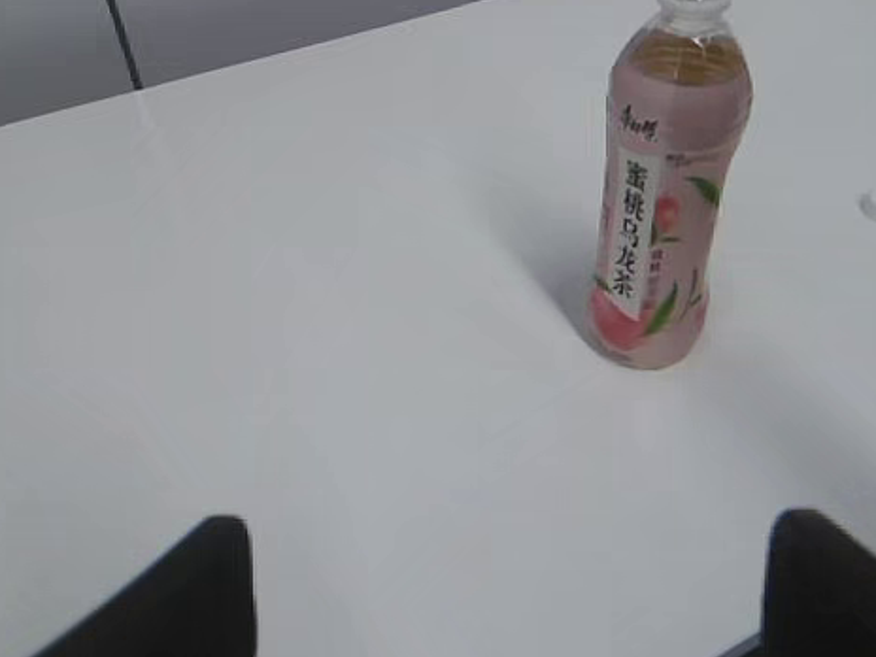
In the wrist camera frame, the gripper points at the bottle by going up.
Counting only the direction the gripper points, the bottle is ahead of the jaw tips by 288 mm.
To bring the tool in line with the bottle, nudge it right.
